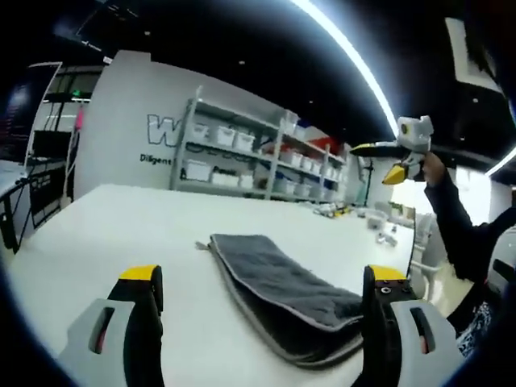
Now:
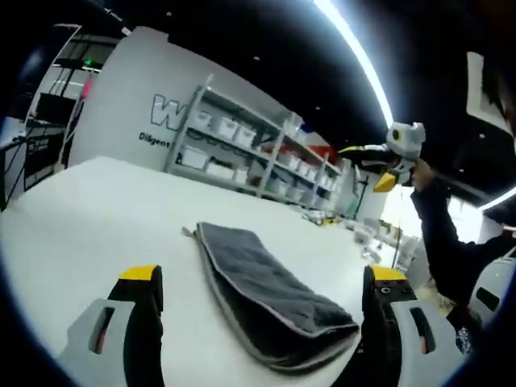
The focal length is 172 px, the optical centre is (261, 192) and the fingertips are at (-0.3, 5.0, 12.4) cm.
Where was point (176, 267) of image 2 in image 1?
[193, 281]
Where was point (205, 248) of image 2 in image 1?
[221, 259]
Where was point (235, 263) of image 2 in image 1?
[252, 269]
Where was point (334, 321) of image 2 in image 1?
[354, 312]
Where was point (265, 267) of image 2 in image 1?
[281, 268]
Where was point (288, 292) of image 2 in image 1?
[306, 290]
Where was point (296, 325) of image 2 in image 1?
[316, 321]
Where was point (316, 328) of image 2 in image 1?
[338, 321]
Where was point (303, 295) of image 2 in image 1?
[322, 291]
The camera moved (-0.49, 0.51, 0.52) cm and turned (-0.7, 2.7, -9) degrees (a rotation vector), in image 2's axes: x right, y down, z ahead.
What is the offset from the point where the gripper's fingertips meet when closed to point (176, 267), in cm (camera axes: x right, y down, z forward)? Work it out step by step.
In image 1: (193, 281)
Lens distortion: too large to triangulate
Estimated depth ≈ 24.1 cm
Right of the camera ≈ -14.1 cm
Down from the camera ≈ 12.4 cm
From the fingertips = (right, down, depth) - fingertips = (-14.1, 12.4, 24.1) - (-0.3, 5.0, 12.4) = (-13.8, 7.4, 11.7) cm
If I closed now, would that point be between the fingertips? no
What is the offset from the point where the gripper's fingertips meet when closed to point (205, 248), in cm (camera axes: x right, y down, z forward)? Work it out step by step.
In image 1: (221, 259)
Lens distortion: small
Without the rotation = (221, 259) rotated by (0.7, -2.7, 9) degrees = (203, 250)
Disparity in x = 203 - 205 = -2 px, too small to triangulate
Estimated depth ≈ 31.9 cm
Right of the camera ≈ -11.2 cm
Down from the camera ≈ 11.2 cm
From the fingertips = (right, down, depth) - fingertips = (-11.2, 11.2, 31.9) - (-0.3, 5.0, 12.4) = (-10.9, 6.2, 19.5) cm
If I closed now, would that point be between the fingertips? no
